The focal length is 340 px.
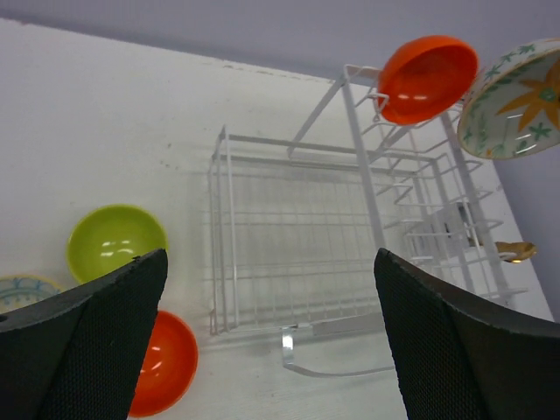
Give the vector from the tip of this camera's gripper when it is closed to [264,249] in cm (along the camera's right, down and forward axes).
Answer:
(-2.5, 3.4, 39.6)

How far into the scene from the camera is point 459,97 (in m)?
0.403

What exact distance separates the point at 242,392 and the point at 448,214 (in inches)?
16.95

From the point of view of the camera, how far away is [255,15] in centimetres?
59.5

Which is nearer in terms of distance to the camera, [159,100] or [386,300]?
[386,300]

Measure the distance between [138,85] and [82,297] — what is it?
565 mm

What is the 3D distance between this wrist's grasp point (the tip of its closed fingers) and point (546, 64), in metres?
0.254

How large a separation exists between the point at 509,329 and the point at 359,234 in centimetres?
57.0

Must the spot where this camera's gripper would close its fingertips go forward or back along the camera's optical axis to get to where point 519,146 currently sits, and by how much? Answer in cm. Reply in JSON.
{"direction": "forward", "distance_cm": 16.7}

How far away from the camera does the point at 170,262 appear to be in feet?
1.585

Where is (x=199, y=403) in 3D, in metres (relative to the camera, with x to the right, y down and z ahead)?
(-0.111, 0.244, 0.433)

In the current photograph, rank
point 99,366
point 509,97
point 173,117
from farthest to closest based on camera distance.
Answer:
point 173,117 → point 509,97 → point 99,366

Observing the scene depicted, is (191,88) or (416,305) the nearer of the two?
(416,305)

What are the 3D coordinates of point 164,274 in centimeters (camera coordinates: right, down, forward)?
(-5.2, 2.6, 14.6)

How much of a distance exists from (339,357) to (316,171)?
325 millimetres

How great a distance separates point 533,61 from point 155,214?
1.524 ft

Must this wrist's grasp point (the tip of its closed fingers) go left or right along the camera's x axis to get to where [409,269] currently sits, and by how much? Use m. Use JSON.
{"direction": "right", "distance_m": 0.049}

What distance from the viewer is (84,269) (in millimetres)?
398

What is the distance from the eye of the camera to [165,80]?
59.1 cm

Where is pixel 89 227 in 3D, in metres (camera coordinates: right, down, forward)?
(-0.238, 0.017, 0.411)

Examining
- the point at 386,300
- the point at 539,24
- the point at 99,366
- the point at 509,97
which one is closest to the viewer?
the point at 99,366

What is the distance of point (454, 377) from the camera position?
0.259 feet

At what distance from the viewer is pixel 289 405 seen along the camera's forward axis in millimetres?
471

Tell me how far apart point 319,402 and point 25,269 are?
16.83 inches

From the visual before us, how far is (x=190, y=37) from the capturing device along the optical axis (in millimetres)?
615

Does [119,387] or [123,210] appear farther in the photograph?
[123,210]

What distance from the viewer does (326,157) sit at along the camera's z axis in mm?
663
